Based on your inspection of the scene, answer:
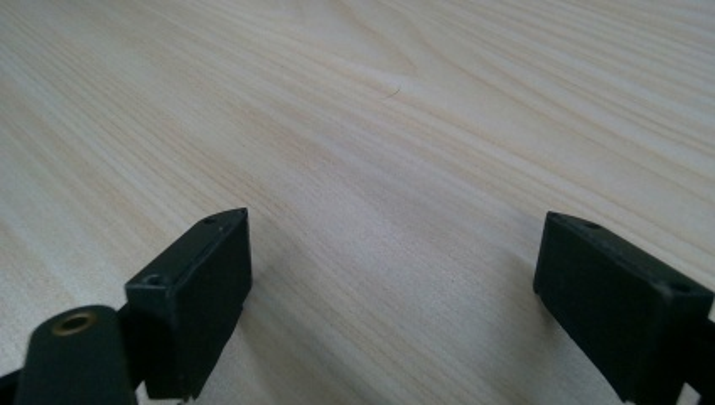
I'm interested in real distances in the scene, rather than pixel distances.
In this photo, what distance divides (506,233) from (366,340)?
0.05m

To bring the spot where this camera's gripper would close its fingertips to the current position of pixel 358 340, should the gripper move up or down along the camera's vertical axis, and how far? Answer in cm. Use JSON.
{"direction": "down", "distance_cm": 3.1}

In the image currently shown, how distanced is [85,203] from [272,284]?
0.07 metres

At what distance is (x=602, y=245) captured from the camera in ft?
0.23

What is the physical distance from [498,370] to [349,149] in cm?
8.0

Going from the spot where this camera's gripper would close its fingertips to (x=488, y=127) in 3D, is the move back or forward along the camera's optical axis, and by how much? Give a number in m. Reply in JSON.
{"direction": "forward", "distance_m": 0.020}

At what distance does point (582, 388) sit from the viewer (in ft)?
0.31

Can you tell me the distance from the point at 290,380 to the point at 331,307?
2.1cm

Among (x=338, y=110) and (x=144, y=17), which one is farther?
(x=144, y=17)

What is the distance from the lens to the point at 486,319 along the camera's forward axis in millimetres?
101

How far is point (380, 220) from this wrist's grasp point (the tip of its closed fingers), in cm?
0.3

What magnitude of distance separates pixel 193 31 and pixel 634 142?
0.590 ft

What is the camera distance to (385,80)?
0.470 ft

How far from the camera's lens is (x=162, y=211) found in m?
0.12

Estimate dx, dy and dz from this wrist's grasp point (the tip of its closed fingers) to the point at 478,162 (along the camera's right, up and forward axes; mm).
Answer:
(32, 20, 13)

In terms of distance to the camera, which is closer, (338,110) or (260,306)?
(260,306)

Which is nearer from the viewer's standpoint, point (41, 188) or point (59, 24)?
point (41, 188)

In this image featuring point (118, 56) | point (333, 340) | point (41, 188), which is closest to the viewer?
point (333, 340)

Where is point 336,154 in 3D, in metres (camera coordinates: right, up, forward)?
(-0.007, 0.016, 0.127)

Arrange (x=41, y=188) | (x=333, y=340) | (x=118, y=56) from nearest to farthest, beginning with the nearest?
(x=333, y=340) → (x=41, y=188) → (x=118, y=56)

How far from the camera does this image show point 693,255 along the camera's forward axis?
110 millimetres

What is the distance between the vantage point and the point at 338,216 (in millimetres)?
115

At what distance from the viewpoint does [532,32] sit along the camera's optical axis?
0.515 ft

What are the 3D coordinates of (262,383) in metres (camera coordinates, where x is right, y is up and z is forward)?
(-0.024, -0.047, 0.094)

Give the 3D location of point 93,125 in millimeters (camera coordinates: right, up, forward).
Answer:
(-96, 28, 133)

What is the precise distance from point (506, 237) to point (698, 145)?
8.2cm

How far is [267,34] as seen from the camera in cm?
15.6
